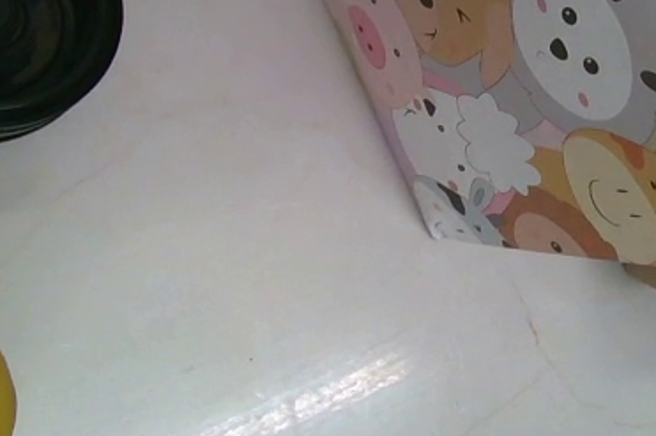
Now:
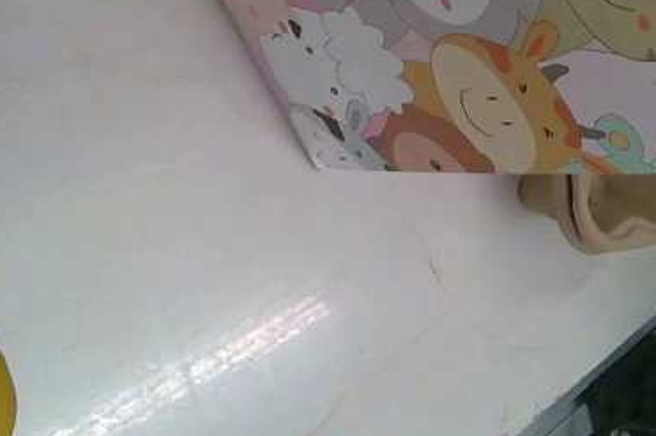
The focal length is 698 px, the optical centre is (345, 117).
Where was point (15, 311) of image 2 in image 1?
[144, 328]
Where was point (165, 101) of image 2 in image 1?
[290, 145]
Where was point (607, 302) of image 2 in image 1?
out of view
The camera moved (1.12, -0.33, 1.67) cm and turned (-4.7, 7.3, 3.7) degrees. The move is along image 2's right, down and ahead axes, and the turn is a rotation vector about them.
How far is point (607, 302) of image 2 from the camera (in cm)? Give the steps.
In image 1: out of view, so can't triangulate
Depth ≈ 46.0 cm
